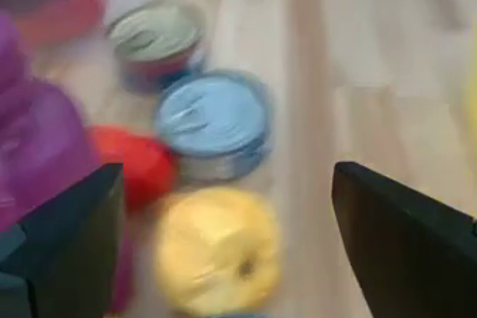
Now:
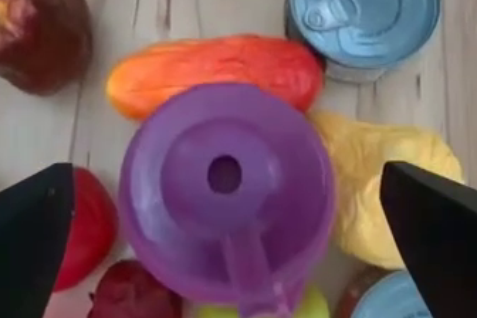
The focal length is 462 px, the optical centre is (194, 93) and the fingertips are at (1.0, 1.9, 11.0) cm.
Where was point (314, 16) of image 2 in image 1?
[174, 122]
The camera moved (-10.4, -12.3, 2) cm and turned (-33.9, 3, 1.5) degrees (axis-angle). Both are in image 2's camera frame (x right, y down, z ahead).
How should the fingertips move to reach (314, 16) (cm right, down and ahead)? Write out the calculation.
In image 1: (174, 122)
Lens distortion: small
Without the rotation = (174, 122) rotated by (33.9, -3, -1.5) degrees = (141, -177)
Shift in y = -177 - 16 = -193 px
Pixels from centre = -177 - 93 = -270 px
Depth = (focal length * move down - pixels from centre * move ahead) / shift = (462 * (-12.3) - (-270) * 2) / (-193) = (-5682.6 - (-540)) / (-193) = -5142.6 / (-193) = 26.6 cm
Right of the camera = (x - centre x) * depth / focal length = (314 - 194) * 26.6 / 462 = 6.9 cm
Down from the camera = (y - centre y) * depth / focal length = (16 - 93) * 26.6 / 462 = -4.4 cm
From the fingertips = (right, down, depth) - fingertips = (6.9, -4.4, 26.6) - (1.0, 1.9, 11.0) = (5.9, -6.3, 15.6) cm
Would closing now pinch that exact spot? no
